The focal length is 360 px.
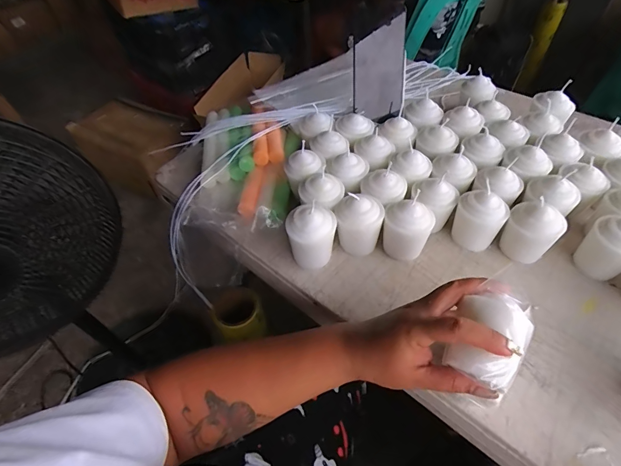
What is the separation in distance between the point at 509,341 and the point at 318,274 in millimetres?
226

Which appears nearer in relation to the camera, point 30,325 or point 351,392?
point 351,392

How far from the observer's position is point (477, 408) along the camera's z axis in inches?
13.39

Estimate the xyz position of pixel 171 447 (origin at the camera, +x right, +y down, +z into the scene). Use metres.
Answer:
(-0.121, 0.187, 0.314)

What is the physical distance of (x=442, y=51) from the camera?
1.32 m

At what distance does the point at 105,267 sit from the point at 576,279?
0.78m

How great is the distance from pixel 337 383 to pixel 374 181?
246mm

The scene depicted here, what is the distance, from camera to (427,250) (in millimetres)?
461

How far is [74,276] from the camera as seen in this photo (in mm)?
652

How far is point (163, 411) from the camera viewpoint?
315 mm

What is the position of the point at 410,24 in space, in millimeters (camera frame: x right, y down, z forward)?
(334, -695, 1204)

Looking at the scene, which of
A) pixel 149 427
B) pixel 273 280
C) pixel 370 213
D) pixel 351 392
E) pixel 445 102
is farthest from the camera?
pixel 445 102

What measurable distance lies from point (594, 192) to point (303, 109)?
0.42m

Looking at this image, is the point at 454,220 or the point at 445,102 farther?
the point at 445,102

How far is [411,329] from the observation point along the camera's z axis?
292 millimetres

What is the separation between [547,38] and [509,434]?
6.605 feet

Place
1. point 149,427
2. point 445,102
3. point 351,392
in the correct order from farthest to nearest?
point 445,102 > point 351,392 > point 149,427

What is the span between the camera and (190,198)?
540 millimetres

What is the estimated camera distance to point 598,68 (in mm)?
1586

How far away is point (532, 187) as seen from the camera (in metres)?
0.46

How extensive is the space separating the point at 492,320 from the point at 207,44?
1.58m

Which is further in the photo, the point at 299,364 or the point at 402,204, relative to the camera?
the point at 402,204

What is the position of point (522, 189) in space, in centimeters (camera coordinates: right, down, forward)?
(26.8, -5.5, 45.6)
